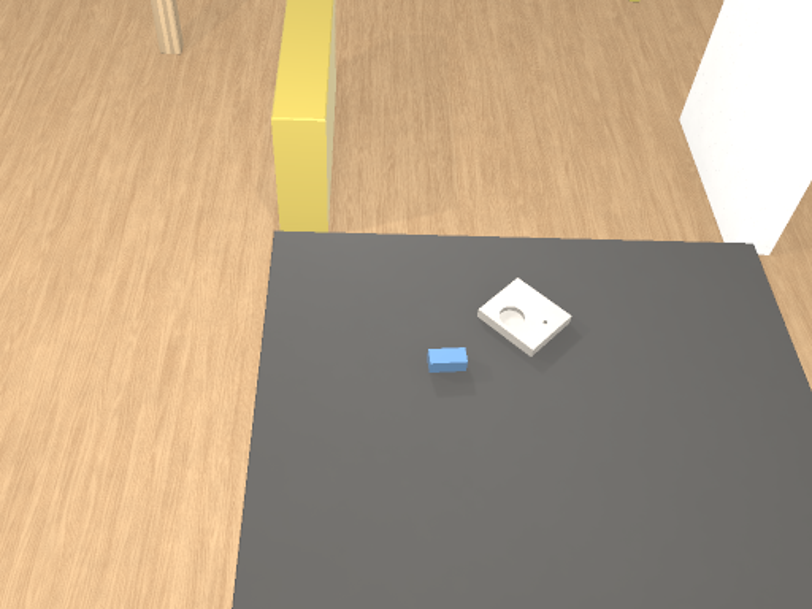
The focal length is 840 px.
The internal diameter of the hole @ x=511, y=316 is 37 mm.
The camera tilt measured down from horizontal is 50 deg.
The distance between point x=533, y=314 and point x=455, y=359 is 145 mm.
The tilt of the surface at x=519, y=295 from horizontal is 0 deg.
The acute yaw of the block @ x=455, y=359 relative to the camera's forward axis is 80 deg.
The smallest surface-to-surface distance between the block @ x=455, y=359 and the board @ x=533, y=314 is 69 mm.
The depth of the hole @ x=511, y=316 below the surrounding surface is 9 mm.
